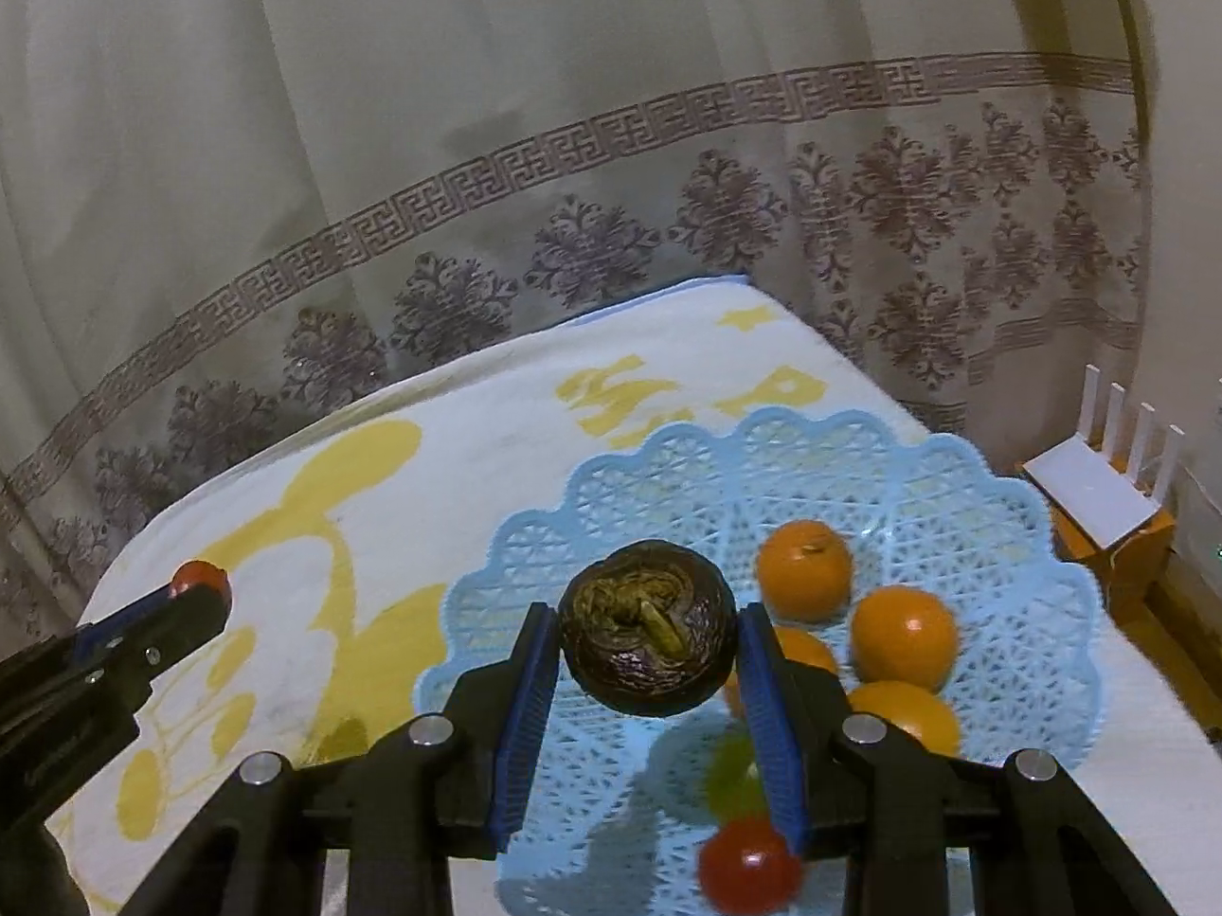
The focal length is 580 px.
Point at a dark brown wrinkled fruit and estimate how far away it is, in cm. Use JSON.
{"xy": [651, 617], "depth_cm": 11.2}
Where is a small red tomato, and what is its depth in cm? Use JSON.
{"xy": [745, 865], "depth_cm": 12.1}
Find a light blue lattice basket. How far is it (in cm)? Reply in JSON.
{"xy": [599, 873], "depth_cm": 13.7}
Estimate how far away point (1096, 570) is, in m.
0.68
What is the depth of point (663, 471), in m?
0.25
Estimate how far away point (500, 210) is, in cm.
53.2
